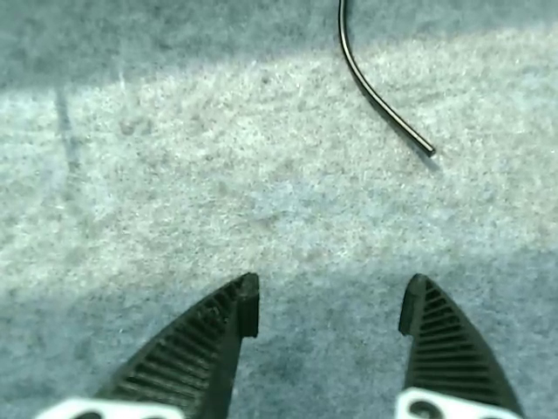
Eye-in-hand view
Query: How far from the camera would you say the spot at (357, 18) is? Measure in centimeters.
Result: 15.8 cm
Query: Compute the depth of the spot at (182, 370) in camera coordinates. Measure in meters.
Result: 0.084 m
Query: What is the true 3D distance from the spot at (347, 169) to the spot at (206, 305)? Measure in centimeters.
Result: 7.3 cm
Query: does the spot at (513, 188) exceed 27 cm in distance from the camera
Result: No
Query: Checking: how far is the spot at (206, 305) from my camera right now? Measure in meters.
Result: 0.104 m
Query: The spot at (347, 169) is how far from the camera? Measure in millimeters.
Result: 146 mm
